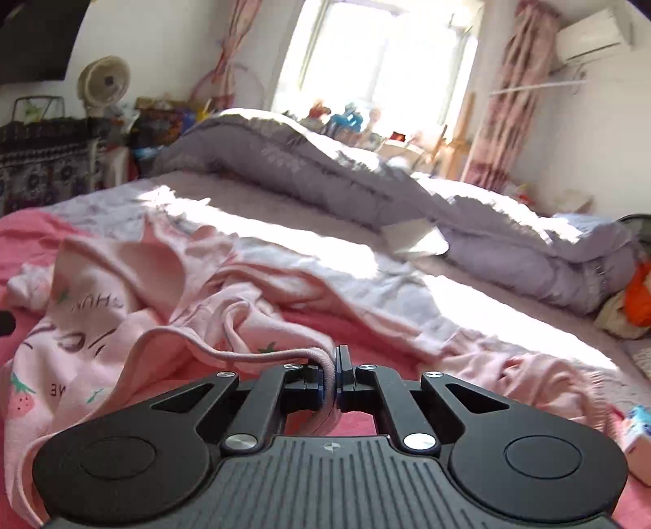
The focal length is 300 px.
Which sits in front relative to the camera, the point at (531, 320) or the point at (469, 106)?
the point at (531, 320)
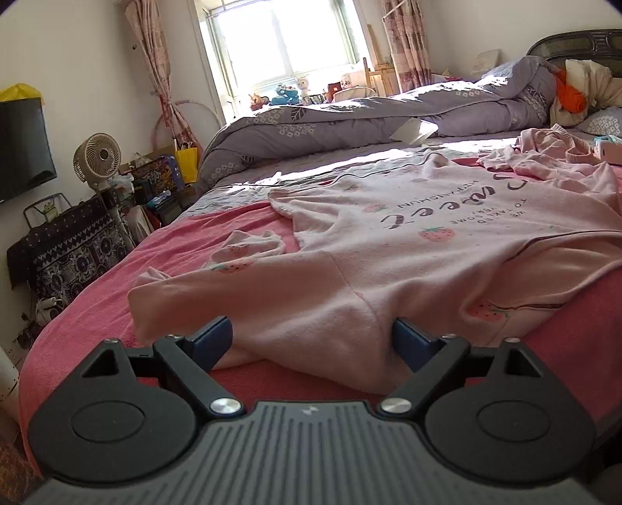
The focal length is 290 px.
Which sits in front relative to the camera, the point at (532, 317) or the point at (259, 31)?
the point at (532, 317)
